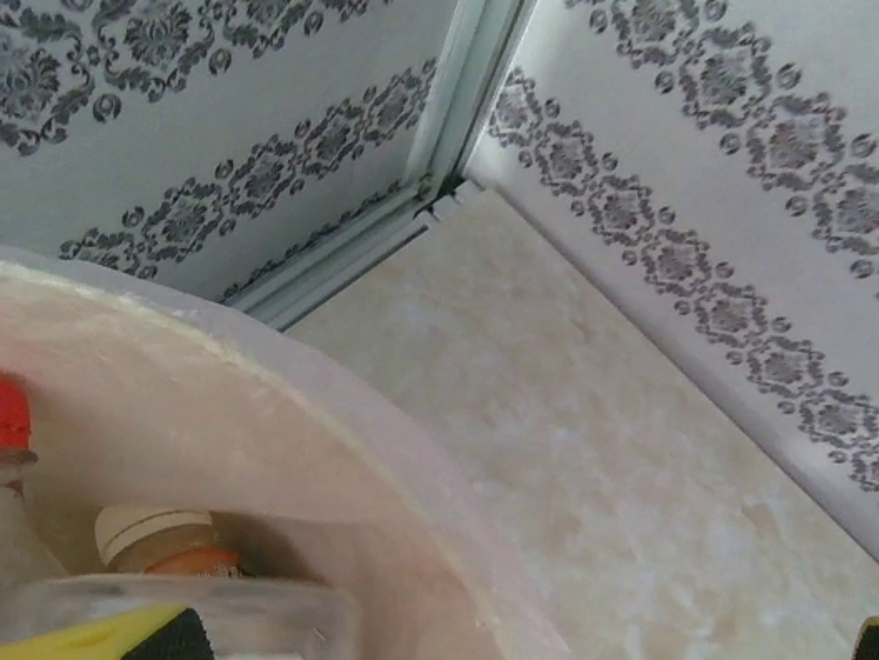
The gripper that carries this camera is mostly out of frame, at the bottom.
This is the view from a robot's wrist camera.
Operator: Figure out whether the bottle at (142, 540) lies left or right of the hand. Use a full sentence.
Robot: To center on the bottle at (142, 540), the arm must translate left.
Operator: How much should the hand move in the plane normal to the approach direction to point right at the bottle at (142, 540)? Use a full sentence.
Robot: In the tool frame, pointing the fingers straight at the bottle at (142, 540) calls for a shift of 108 mm left and 42 mm down.
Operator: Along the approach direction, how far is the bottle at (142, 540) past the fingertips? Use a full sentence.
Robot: The forward offset of the bottle at (142, 540) from the gripper's fingertips along the gripper's pointing direction is 77 mm.
